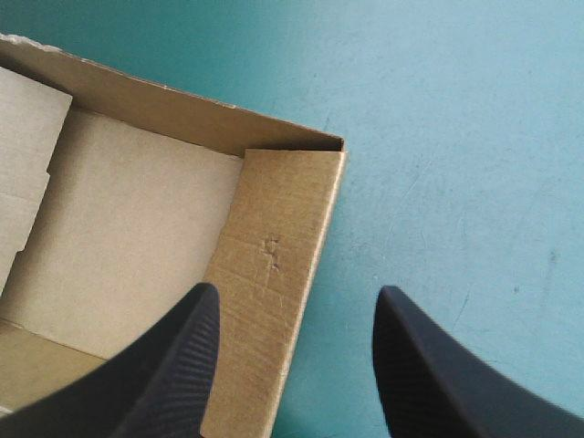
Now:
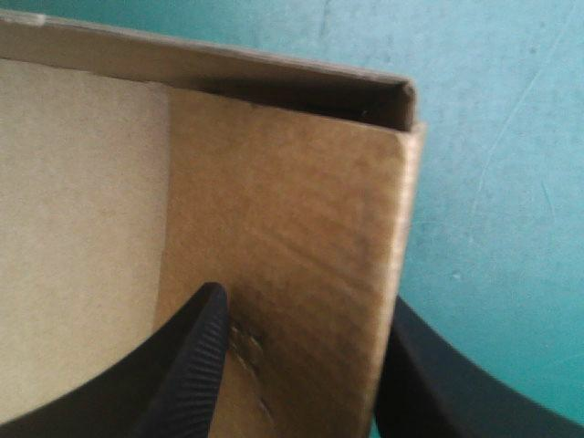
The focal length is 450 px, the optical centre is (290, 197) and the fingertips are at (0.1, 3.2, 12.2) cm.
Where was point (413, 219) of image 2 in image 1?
[355, 242]
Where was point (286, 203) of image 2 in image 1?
[297, 182]
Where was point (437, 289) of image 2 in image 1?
[365, 283]
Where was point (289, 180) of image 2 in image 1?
[301, 173]
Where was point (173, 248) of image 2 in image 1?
[231, 222]
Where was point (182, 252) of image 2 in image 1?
[237, 221]
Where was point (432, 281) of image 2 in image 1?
[362, 278]
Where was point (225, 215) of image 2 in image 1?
[267, 195]
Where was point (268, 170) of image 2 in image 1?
[293, 172]
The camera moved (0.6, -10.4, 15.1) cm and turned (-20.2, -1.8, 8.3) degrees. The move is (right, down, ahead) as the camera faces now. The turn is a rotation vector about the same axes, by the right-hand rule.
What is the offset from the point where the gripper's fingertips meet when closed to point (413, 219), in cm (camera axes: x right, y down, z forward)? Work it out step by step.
Same point in image 1: (355, 242)
Lens distortion: small
Without the rotation = (355, 242) rotated by (20.2, 1.8, -8.3) degrees = (366, 70)
Disparity in y = 70 − 219 = -149 px
Pixels from centre = 70 − 197 = -127 px
Depth = (focal length × move down − pixels from centre × move ahead) ÷ disparity = (450 × (-10.4) − (-127) × 15.1) ÷ (-149) = (-4680 − (-1917.7)) ÷ (-149) = -2762.3 ÷ (-149) = 18.5 cm
Right of the camera = (x − centre x) × depth ÷ focal length = (413 − 290) × 18.5 ÷ 450 = 5.1 cm
Down from the camera = (y − centre y) × depth ÷ focal length = (219 − 197) × 18.5 ÷ 450 = 0.9 cm
From the fingertips = (right, down, depth) − fingertips = (5.1, 0.9, 18.5) − (0.1, 3.2, 12.2) = (5.0, -2.3, 6.3) cm
If I closed now, would that point be between the fingertips? no
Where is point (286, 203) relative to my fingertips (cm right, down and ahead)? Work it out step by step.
Same point in image 1: (297, 182)
Lens distortion: small
Without the rotation = (297, 182) rotated by (20.2, 1.8, -8.3) degrees = (298, 13)
Disparity in y = 13 − 203 = -190 px
Pixels from centre = 13 − 197 = -184 px
Depth = (focal length × move down − pixels from centre × move ahead) ÷ disparity = (450 × (-10.4) − (-184) × 15.1) ÷ (-190) = (-4680 − (-2778.4)) ÷ (-190) = -1901.6 ÷ (-190) = 10.0 cm
Right of the camera = (x − centre x) × depth ÷ focal length = (286 − 290) × 10.0 ÷ 450 = -0.1 cm
Down from the camera = (y − centre y) × depth ÷ focal length = (203 − 197) × 10.0 ÷ 450 = 0.1 cm
From the fingertips = (right, down, depth) − fingertips = (-0.1, 0.1, 10.0) − (0.1, 3.2, 12.2) = (-0.2, -3.1, -2.2) cm
If I closed now, would that point be between the fingertips? no
